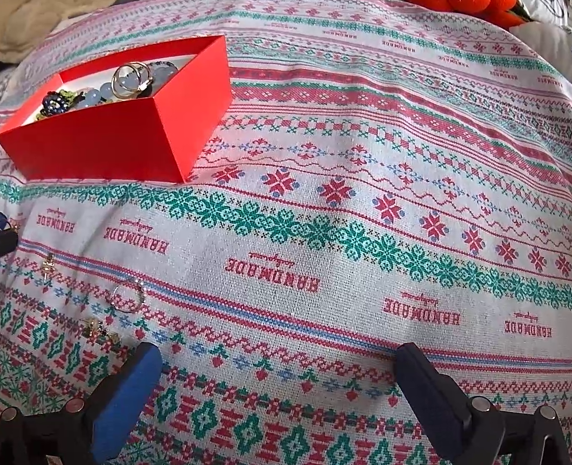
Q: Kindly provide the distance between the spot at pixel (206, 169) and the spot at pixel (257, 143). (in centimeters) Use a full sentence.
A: A string stretched from the spot at pixel (206, 169) to the spot at pixel (257, 143) would measure 3.6 centimeters.
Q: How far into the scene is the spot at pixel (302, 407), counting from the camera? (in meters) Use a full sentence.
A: The spot at pixel (302, 407) appears at a camera distance of 0.091 meters.
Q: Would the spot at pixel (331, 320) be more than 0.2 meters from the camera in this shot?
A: no
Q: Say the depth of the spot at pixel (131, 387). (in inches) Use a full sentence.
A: In camera coordinates, the spot at pixel (131, 387) has a depth of 2.7 inches.
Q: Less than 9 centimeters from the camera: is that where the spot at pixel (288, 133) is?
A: no
